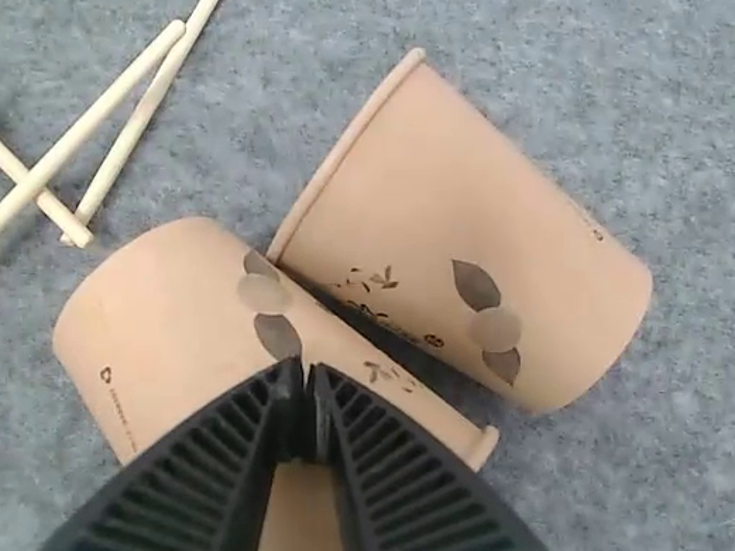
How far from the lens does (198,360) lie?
0.436ft

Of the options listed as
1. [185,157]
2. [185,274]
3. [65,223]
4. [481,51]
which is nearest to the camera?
[185,274]

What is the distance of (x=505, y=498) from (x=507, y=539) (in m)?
0.114

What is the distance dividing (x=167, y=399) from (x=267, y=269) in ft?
0.129

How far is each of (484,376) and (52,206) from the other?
13.6 centimetres

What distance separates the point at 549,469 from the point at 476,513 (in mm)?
118

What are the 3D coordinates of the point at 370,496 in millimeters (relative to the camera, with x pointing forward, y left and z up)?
(93, 0, -32)

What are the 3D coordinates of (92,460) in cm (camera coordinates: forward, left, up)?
(17.5, 7.6, -5.1)

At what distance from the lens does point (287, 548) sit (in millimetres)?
121

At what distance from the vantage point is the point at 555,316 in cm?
15.5

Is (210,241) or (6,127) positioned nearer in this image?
(210,241)

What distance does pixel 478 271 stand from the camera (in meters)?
0.152

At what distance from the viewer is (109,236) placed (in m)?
0.201

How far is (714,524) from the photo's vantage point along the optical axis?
200 millimetres

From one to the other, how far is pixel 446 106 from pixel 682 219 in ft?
0.439

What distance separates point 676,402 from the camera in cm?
21.4

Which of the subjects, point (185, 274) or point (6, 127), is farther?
point (6, 127)

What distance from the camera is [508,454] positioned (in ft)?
0.642

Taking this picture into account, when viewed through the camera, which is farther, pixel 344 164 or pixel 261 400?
pixel 344 164

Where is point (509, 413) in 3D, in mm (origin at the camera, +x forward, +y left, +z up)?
(201, -45, -43)

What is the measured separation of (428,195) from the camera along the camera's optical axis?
149 mm

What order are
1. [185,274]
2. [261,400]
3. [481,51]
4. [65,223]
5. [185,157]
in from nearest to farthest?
[261,400] → [185,274] → [65,223] → [185,157] → [481,51]

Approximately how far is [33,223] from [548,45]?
0.209 meters
